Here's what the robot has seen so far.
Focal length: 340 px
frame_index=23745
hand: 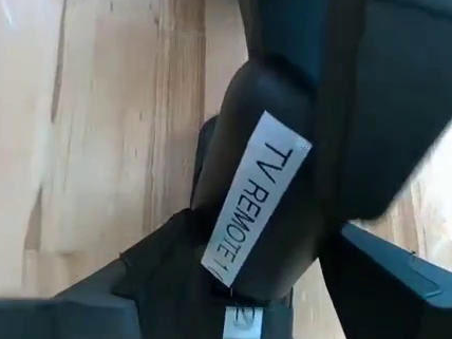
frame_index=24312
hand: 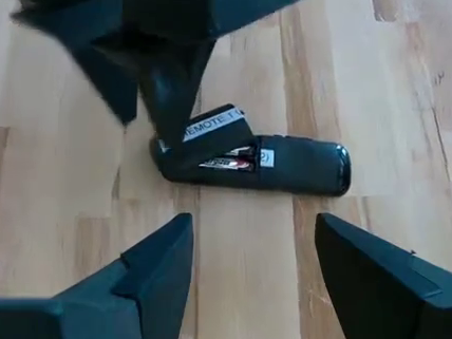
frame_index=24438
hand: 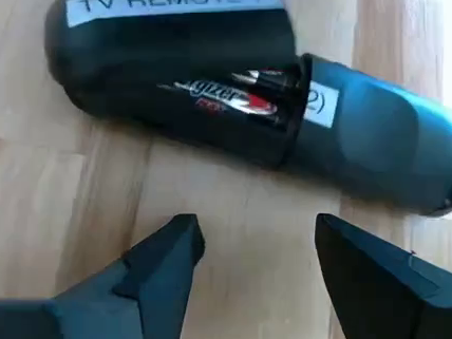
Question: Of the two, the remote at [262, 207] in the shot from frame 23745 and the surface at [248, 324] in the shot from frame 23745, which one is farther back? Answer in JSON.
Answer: {"value": "surface at [248, 324] in the shot from frame 23745"}

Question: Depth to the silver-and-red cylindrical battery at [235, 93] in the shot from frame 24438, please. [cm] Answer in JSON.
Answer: {"value_cm": 9.3}

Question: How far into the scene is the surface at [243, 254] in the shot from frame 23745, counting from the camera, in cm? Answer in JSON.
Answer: {"value_cm": 8.8}

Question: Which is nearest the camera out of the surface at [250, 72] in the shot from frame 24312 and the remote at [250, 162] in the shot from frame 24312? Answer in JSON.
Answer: {"value": "remote at [250, 162] in the shot from frame 24312"}

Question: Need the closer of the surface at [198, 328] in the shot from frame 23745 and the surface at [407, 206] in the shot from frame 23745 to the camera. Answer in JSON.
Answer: {"value": "surface at [198, 328] in the shot from frame 23745"}

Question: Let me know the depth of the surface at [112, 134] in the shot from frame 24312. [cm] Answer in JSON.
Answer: {"value_cm": 25.6}

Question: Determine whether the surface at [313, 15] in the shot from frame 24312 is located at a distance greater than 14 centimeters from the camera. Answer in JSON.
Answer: {"value": true}

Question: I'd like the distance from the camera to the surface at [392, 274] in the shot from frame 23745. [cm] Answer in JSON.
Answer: {"value_cm": 6.7}

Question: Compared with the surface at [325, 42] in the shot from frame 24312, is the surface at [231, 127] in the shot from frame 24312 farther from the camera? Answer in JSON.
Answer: {"value": false}

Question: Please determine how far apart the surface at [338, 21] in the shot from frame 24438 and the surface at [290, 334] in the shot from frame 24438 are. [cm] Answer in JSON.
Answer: {"value_cm": 11.0}

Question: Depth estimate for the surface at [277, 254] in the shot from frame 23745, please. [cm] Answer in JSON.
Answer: {"value_cm": 8.6}

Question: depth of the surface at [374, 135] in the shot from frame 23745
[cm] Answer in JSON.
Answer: {"value_cm": 5.2}

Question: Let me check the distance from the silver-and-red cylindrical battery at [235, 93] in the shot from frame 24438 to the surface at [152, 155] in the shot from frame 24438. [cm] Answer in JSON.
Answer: {"value_cm": 2.9}

